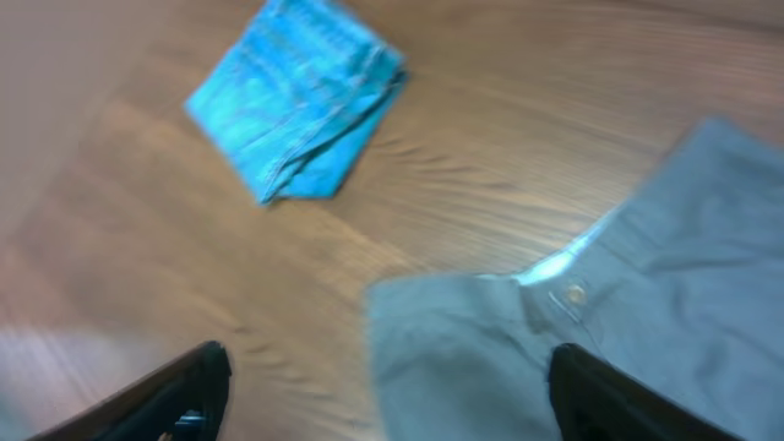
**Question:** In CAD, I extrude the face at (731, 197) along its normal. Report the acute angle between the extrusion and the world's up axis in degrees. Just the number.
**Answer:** 0

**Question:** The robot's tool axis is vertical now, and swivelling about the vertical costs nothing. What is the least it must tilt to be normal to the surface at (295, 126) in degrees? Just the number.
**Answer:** 6

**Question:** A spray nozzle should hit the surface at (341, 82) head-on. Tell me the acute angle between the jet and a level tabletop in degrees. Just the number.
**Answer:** 67

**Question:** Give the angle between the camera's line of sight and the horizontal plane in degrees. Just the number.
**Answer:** 66

